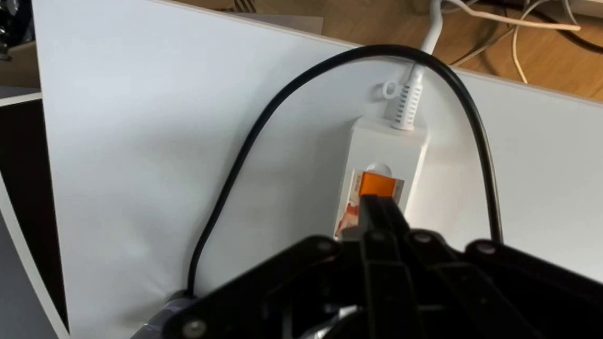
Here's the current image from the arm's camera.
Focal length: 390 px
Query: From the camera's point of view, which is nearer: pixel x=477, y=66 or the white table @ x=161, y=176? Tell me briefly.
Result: Closer: the white table @ x=161, y=176
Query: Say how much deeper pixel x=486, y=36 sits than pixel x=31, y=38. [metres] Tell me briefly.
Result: Close to 0.166 metres.
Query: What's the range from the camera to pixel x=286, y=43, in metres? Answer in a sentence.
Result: Its depth is about 0.276 metres.
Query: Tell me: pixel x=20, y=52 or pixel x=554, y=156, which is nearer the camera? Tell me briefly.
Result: Should be pixel x=554, y=156.
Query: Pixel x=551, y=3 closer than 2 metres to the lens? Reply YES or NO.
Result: YES
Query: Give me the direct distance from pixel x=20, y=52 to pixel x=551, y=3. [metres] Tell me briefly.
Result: Around 1.019 metres.
